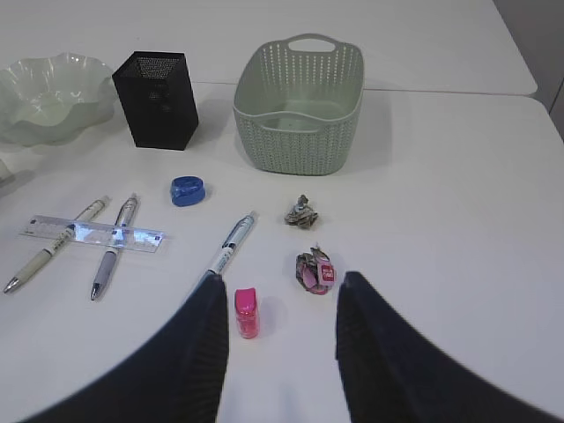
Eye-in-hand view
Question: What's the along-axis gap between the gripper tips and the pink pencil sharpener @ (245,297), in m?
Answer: About 0.208 m

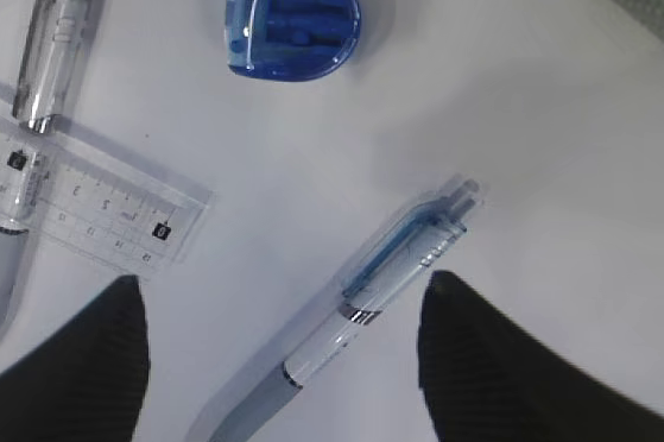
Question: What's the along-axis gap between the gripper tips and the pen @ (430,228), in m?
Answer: About 0.078 m

